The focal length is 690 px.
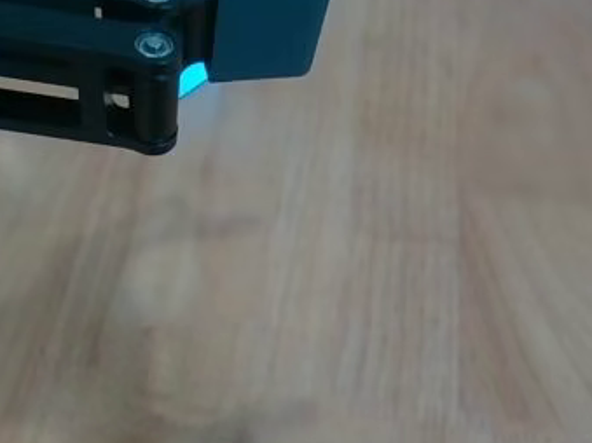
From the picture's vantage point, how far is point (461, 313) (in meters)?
0.270

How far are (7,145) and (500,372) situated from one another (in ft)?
0.733

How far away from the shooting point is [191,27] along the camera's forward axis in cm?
10.3

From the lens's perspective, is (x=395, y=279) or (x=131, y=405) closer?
(x=131, y=405)

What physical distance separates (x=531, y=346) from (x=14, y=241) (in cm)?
20.5

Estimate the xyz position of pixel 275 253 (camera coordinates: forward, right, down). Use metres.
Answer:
(0.278, -0.009, 0.013)

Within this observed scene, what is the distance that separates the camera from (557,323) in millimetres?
272

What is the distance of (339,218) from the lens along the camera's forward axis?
0.291 m

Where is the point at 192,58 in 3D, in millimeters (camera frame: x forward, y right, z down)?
(109, -16, -25)

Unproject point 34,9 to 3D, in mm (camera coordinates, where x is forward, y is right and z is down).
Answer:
(87, -33, -26)

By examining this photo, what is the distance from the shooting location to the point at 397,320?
10.44 inches

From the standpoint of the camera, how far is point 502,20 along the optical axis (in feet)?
1.245

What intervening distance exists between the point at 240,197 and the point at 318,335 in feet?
0.232

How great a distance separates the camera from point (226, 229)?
0.925 feet

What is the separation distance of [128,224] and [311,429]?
4.38 inches

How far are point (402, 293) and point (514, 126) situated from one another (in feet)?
0.367

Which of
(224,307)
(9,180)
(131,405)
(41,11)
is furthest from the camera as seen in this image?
(9,180)

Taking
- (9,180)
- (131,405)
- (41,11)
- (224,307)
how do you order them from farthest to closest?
(9,180) > (224,307) > (131,405) > (41,11)

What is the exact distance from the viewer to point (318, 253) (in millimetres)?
280

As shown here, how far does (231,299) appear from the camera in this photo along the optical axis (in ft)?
0.862

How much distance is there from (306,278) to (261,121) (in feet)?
0.279

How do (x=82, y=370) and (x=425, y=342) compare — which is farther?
(x=425, y=342)

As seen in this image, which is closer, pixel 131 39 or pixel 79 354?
pixel 131 39
